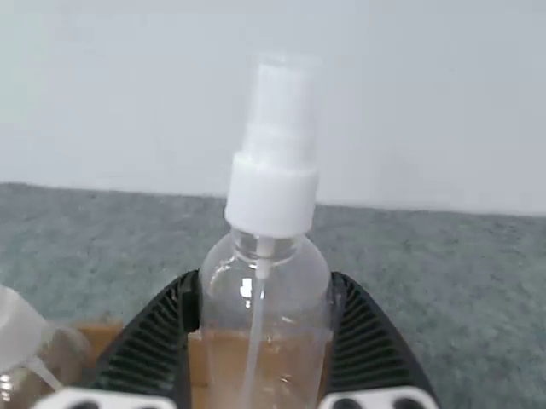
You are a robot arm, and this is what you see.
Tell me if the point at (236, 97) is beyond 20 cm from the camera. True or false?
true
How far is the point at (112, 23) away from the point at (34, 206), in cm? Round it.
It comes to 27 cm.
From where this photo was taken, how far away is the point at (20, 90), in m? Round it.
Depth: 0.47 m.
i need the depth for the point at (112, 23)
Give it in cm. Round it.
The point at (112, 23) sits about 41 cm away.
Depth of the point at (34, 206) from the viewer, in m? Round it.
About 0.52 m.
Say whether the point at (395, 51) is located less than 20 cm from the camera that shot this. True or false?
false
